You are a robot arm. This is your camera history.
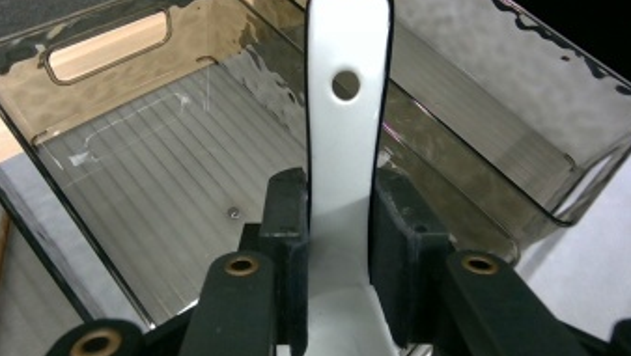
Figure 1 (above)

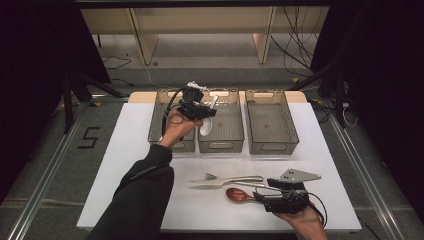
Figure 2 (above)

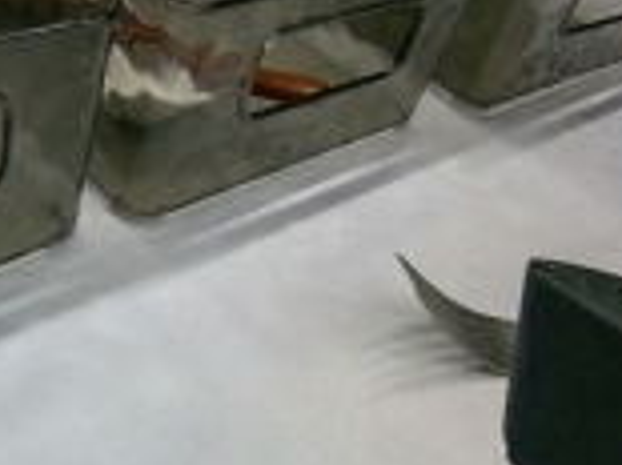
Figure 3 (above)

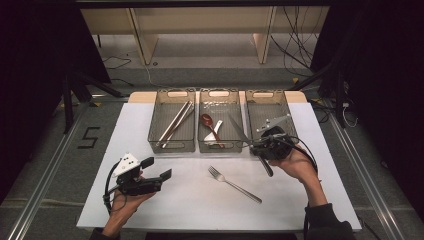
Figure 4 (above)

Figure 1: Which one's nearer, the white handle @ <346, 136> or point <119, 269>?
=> the white handle @ <346, 136>
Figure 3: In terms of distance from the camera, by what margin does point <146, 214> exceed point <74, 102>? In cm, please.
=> 5.4 cm
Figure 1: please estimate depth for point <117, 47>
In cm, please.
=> 26.4 cm
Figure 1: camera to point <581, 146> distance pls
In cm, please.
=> 33.3 cm
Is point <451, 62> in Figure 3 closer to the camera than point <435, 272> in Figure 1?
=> no
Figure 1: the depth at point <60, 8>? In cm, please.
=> 117.8 cm
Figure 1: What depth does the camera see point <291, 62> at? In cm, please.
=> 26.3 cm
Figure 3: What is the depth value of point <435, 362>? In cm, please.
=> 26.7 cm
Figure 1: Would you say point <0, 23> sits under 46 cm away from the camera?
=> no
